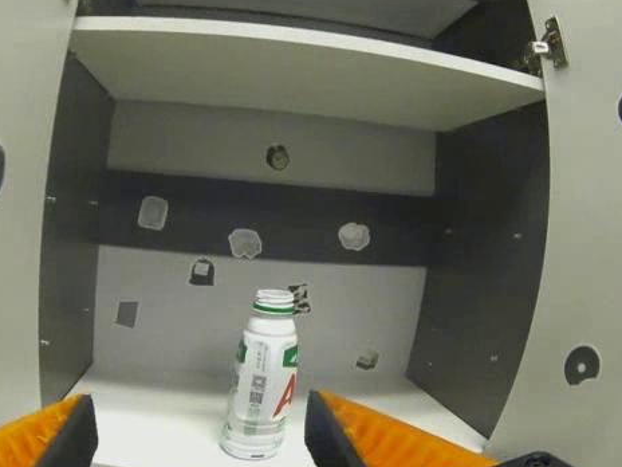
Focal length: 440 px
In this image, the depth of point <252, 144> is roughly 58 cm.
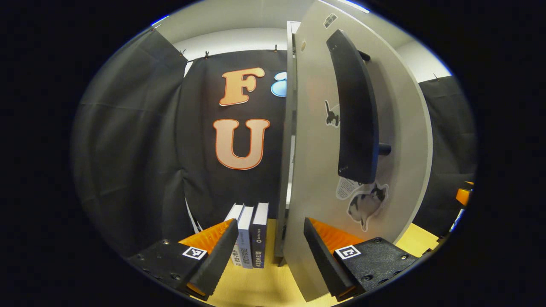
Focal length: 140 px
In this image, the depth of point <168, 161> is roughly 62 cm.
